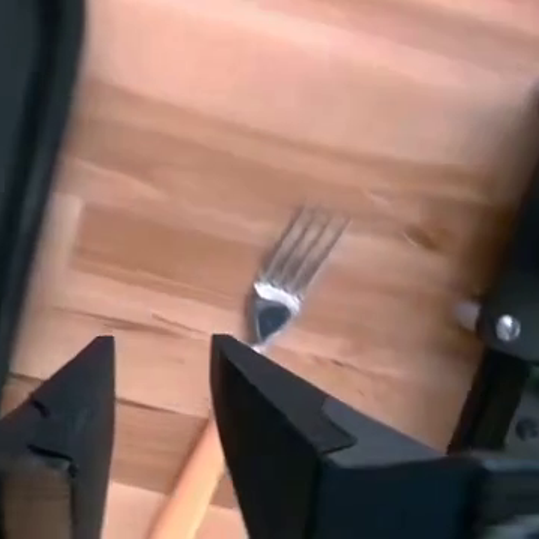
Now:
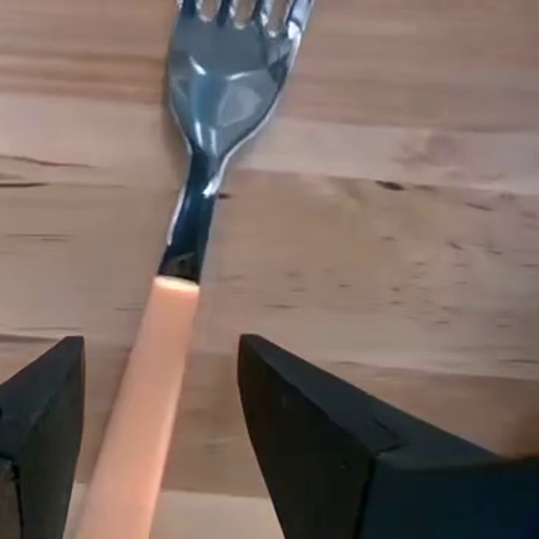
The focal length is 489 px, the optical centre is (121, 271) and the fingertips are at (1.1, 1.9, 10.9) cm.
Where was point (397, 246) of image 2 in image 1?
[335, 388]
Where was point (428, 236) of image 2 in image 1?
[349, 386]
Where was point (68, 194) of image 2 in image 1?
[194, 343]
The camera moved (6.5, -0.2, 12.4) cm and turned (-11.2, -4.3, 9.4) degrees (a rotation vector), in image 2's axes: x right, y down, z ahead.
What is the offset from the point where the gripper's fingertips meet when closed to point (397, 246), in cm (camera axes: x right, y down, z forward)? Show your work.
In image 1: (335, 388)
Lens distortion: small, but the parallax is too slight for a reliable depth
Depth by eye ~ 10.6 cm
Right of the camera = (x - centre x) * depth / focal length = (397 - 121) * 10.6 / 489 = 6.0 cm
Down from the camera = (y - centre y) * depth / focal length = (246 - 271) * 10.6 / 489 = -0.5 cm
Offset = (right, down, depth) - fingertips = (6.0, -0.5, 10.6) - (1.1, 1.9, 10.9) = (4.9, -2.4, -0.3) cm
Between the fingers? no
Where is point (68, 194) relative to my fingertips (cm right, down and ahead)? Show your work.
In image 1: (194, 343)
Lens distortion: small
Corrected for the turn = (194, 343) rotated by (11.2, 4.3, -9.4) degrees = (234, 232)
Disparity in x = 234 - 68 = 166 px
Pixels from centre = 234 - 121 = 113 px
Depth = (focal length * move right - pixels from centre * move ahead) / disparity = (489 * 6.5 - 113 * 12.4) / 166 = (3178.5 - 1401.2) / 166 = 1777.3 / 166 = 10.7 cm
Right of the camera = (x - centre x) * depth / focal length = (68 - 121) * 10.7 / 489 = -1.2 cm
Down from the camera = (y - centre y) * depth / focal length = (194 - 271) * 10.7 / 489 = -1.7 cm
Offset = (right, down, depth) - fingertips = (-1.2, -1.7, 10.7) - (1.1, 1.9, 10.9) = (-2.3, -3.6, -0.2) cm
Between the fingers? no
